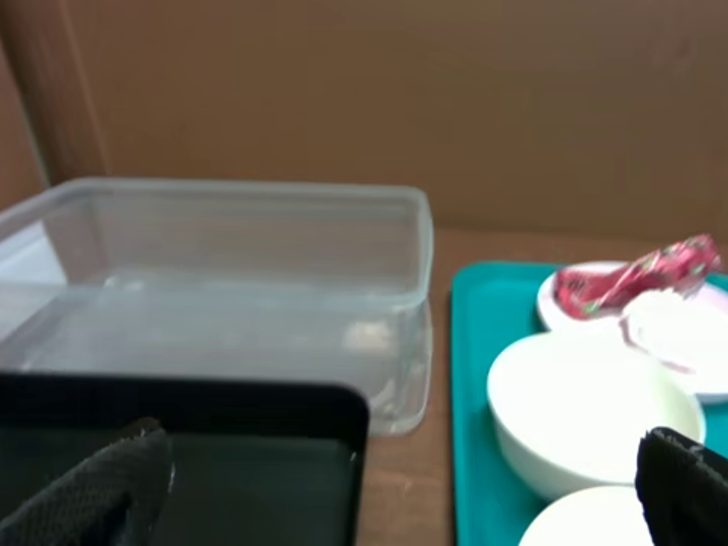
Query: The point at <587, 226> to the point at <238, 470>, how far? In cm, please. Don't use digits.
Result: Forty-nine centimetres
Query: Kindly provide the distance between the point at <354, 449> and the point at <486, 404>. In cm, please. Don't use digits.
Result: Ten centimetres
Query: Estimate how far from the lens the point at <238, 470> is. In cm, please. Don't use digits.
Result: Thirty centimetres
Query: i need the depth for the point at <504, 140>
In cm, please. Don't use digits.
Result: Fifty-six centimetres
